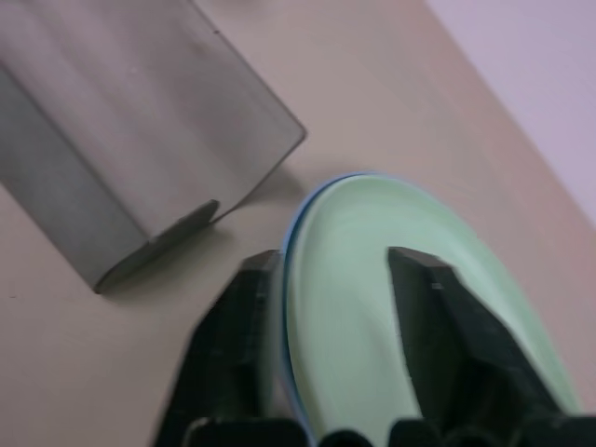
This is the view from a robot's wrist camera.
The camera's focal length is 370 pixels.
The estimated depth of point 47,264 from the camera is 131 millimeters.
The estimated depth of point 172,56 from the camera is 203 millimeters.
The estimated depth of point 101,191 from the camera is 143 millimeters.
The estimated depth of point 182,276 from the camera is 157 millimeters.
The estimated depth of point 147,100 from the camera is 187 millimeters.
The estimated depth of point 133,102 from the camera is 182 millimeters.
